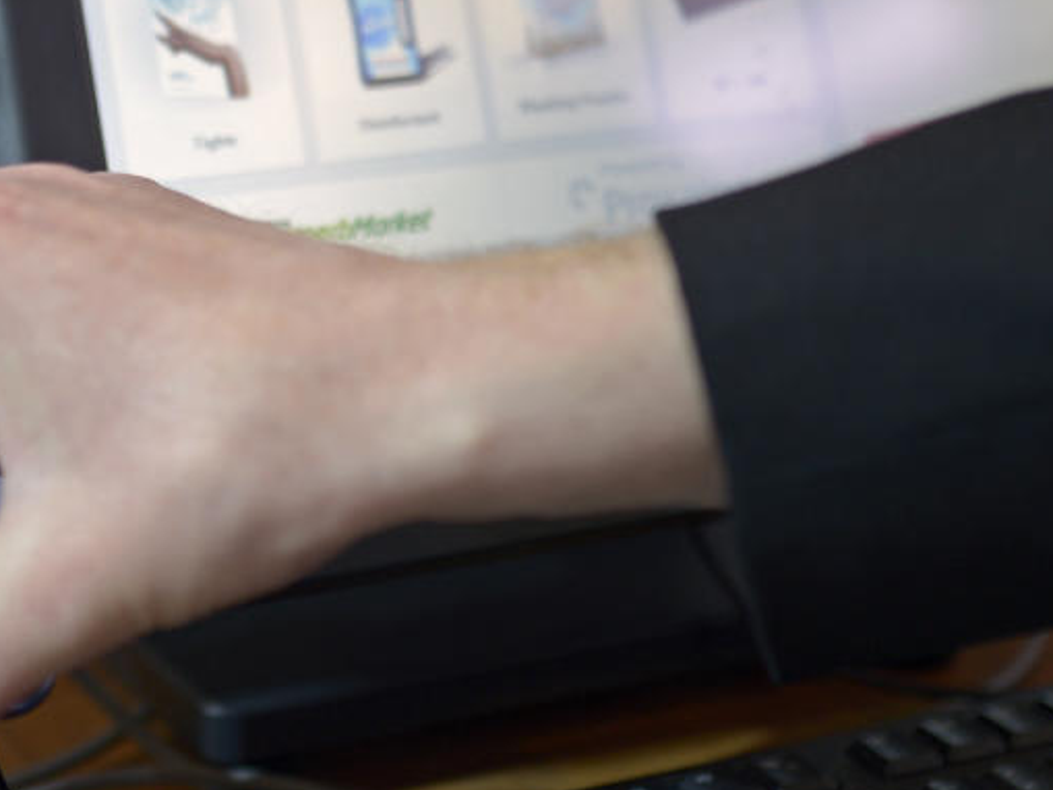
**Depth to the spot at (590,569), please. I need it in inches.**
30.0in

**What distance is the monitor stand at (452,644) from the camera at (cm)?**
72.7cm

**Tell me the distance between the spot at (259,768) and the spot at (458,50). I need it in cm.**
19.7cm

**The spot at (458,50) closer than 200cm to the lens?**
Yep

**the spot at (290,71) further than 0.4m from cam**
Yep

